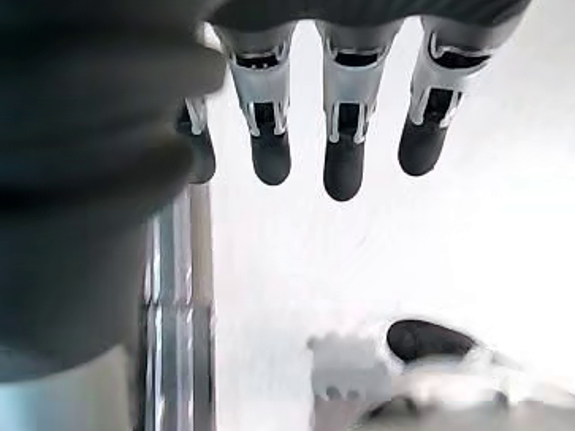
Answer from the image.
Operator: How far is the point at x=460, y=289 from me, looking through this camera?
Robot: 611 millimeters
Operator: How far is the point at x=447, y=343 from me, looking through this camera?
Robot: 535 millimeters
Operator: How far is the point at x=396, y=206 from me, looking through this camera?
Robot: 647 millimeters
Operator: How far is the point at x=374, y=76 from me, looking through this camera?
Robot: 157 millimeters
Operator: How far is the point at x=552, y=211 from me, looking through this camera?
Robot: 610 millimeters
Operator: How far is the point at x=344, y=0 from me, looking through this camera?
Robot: 89 millimeters
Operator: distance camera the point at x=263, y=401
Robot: 640 millimeters
